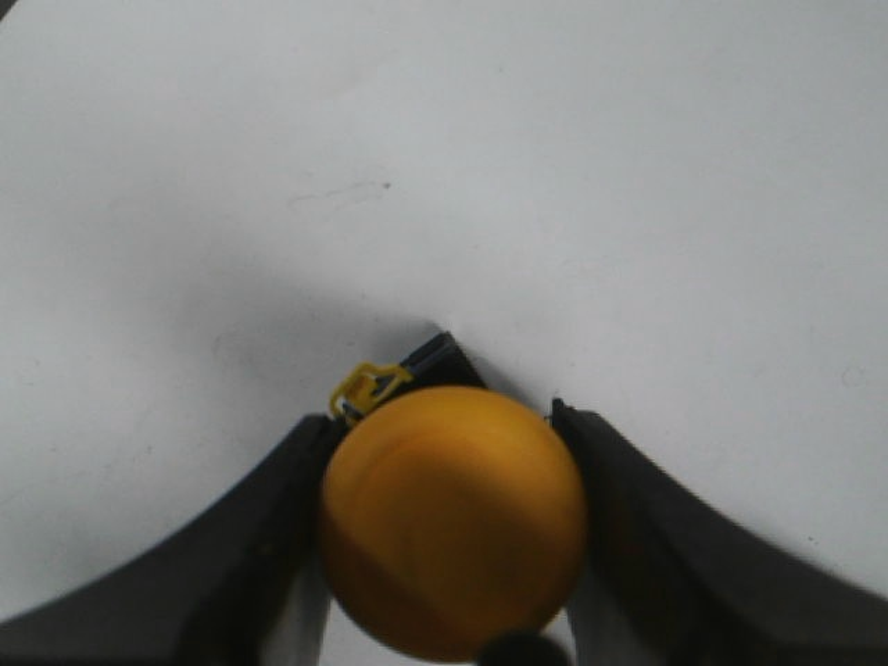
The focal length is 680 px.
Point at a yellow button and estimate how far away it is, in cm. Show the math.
Pixel: (453, 519)
Edges: (319, 524), (586, 524)
Span in pixels = 586 − 319 = 267 px
Real span ≈ 3.8 cm
Depth = focal length × real span / span in pixels = 680 × 3.8 / 267 = 9.7 cm
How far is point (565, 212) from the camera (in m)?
0.17
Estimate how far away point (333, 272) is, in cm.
16.6
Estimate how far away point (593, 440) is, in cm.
10.9
